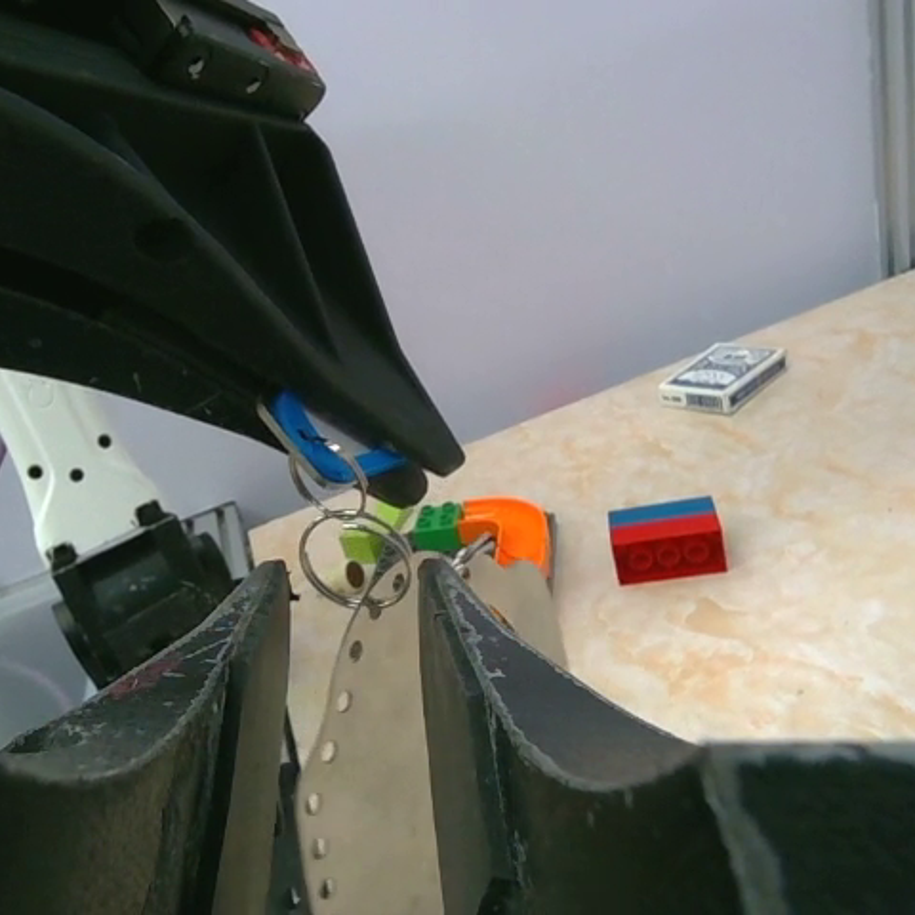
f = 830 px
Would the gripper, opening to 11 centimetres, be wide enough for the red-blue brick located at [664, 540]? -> yes
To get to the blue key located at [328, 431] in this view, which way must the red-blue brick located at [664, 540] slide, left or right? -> left
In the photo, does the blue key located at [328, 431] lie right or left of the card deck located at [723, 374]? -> left
